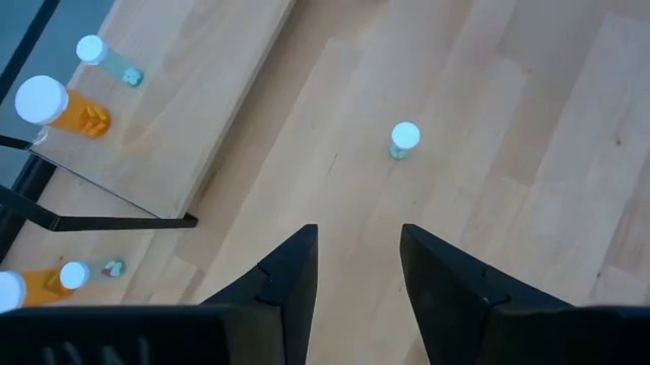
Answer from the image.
What would the coordinates of the small pale bluish-green bottle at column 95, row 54 be in the camera's reference frame (x right, y down, z forward), in centimetres? (-22.0, -12.6, 30.8)
